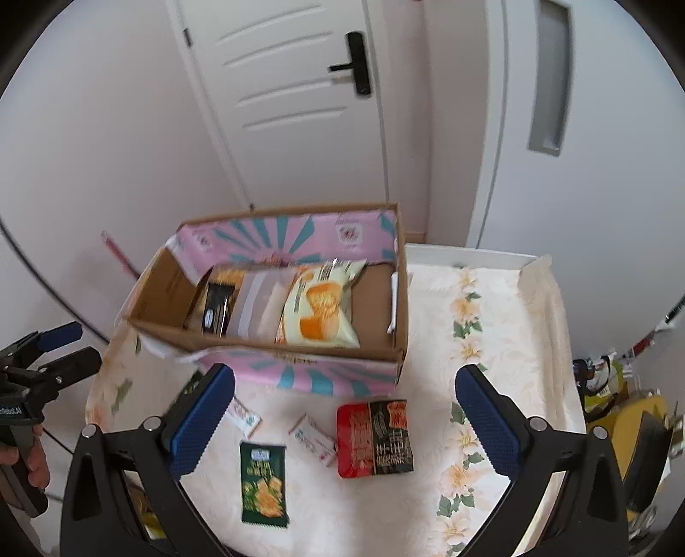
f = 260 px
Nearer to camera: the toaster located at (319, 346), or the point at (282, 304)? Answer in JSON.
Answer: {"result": null}
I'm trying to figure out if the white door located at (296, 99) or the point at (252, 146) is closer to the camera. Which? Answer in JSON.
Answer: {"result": "white door located at (296, 99)"}
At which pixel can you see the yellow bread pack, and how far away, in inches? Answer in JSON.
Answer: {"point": [319, 304], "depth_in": 10.6}
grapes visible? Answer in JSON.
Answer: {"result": false}
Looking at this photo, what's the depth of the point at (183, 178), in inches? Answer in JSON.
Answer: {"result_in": 36.2}
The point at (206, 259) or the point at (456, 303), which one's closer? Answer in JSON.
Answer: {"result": "point at (456, 303)"}
